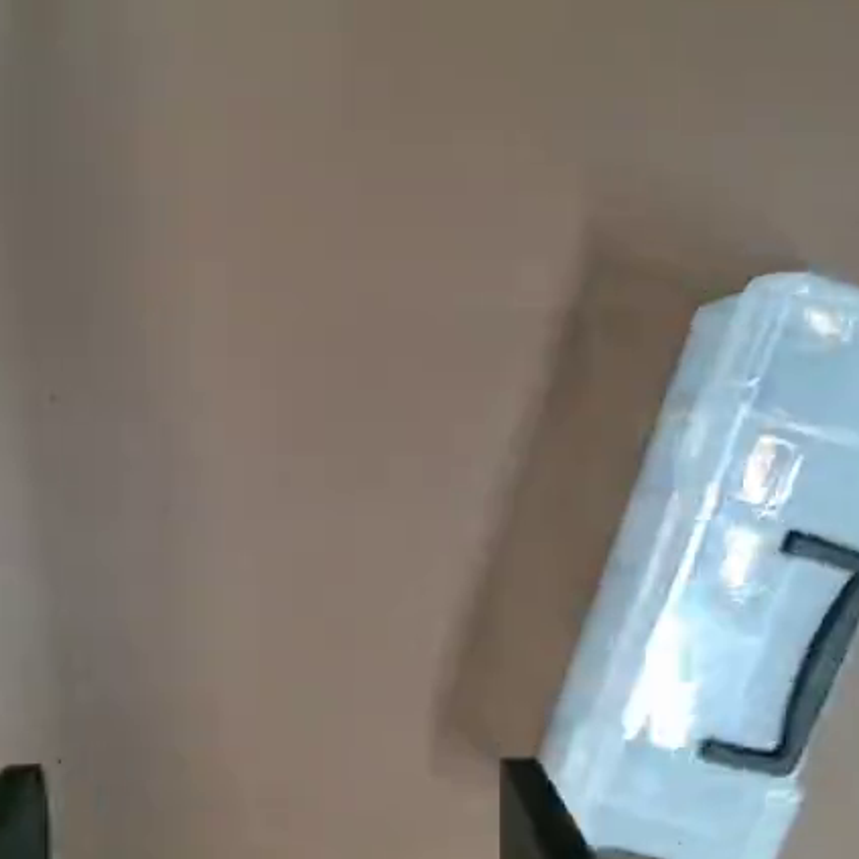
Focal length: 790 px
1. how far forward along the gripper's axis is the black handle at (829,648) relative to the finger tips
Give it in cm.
~23.8 cm.
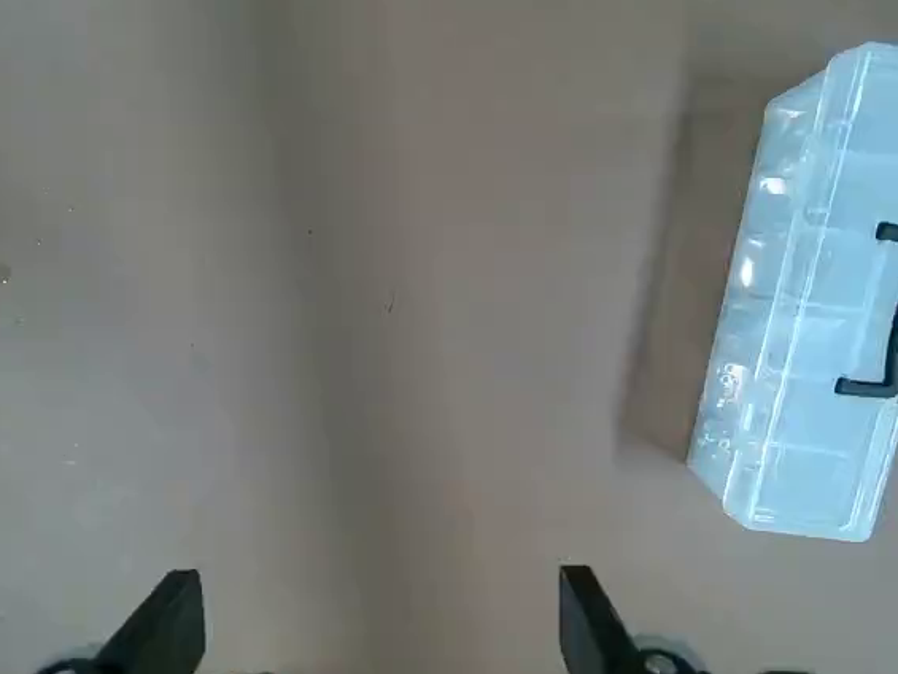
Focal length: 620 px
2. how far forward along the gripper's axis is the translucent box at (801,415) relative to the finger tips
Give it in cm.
~31.9 cm.
